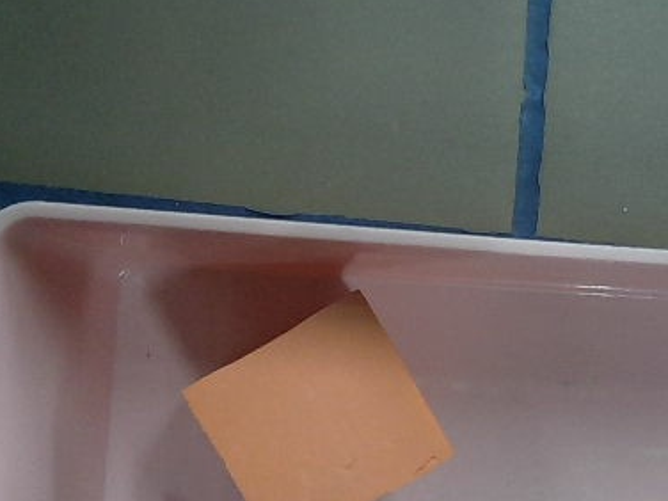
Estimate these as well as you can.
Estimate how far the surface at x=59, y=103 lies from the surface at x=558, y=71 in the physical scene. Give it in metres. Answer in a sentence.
As the crow flies, the surface at x=558, y=71 to the surface at x=59, y=103 is 0.193 metres.
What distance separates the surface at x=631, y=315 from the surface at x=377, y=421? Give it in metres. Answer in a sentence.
Between the surface at x=631, y=315 and the surface at x=377, y=421, the distance is 0.125 metres.
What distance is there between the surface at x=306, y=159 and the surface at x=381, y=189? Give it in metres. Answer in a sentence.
The distance separating the surface at x=306, y=159 and the surface at x=381, y=189 is roughly 0.031 metres.
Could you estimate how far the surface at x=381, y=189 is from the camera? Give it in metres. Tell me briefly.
The depth of the surface at x=381, y=189 is 0.324 metres.
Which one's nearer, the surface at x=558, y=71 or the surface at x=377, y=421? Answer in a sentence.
The surface at x=558, y=71 and the surface at x=377, y=421 differ in depth, and the closer of them is the surface at x=377, y=421.
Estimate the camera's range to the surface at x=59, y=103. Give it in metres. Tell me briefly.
The surface at x=59, y=103 is at a depth of 0.324 metres.
